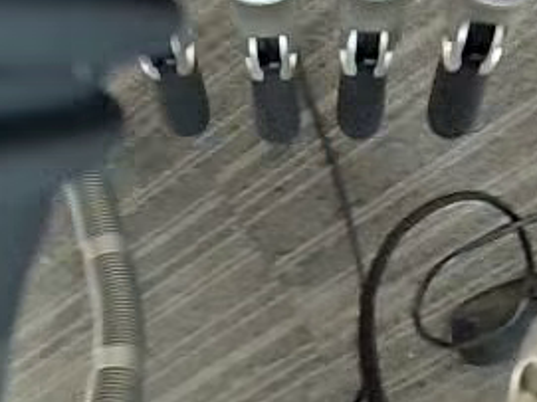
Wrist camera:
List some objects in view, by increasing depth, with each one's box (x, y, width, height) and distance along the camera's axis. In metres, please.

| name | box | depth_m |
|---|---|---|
| black plastic part | [155, 63, 55, 74] | 0.162 |
| black plastic part | [428, 61, 59, 78] | 0.164 |
| black plastic part | [252, 73, 49, 72] | 0.185 |
| black plastic part | [337, 69, 49, 70] | 0.187 |

